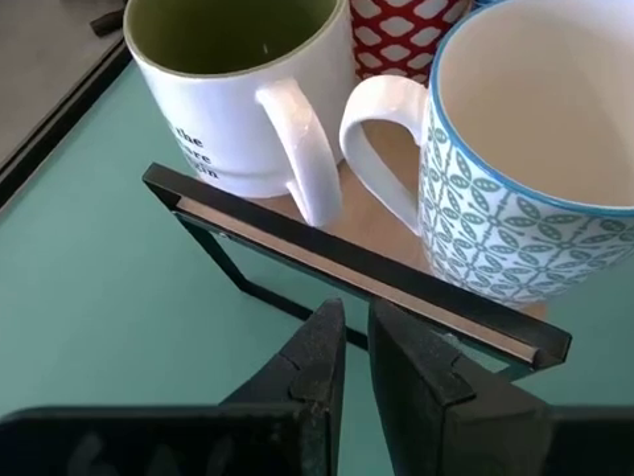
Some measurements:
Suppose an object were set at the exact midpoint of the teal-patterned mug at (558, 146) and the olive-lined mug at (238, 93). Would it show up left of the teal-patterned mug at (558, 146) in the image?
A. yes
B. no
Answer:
A
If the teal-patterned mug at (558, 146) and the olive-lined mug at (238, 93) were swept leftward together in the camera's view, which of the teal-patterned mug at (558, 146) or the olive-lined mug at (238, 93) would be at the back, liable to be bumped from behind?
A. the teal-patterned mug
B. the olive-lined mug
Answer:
A
